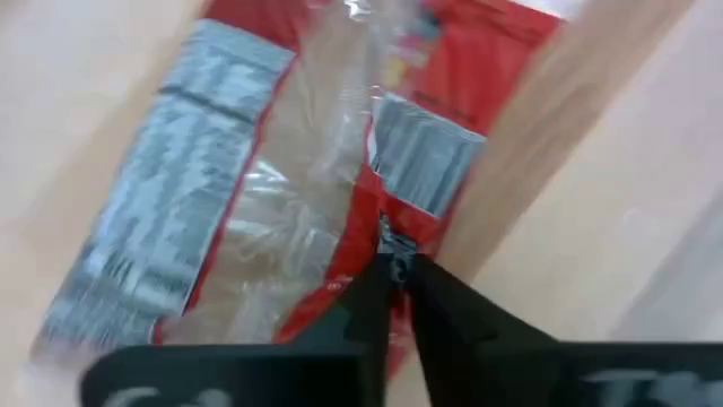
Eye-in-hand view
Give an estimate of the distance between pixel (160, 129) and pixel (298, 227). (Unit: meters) Approximately 0.045 m.
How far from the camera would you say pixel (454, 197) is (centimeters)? Approximately 9.9 cm.
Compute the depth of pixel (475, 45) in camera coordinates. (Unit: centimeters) I'd say 9.7 cm.
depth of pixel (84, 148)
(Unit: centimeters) I'd estimate 9.9 cm.
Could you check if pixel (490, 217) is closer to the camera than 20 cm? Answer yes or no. Yes
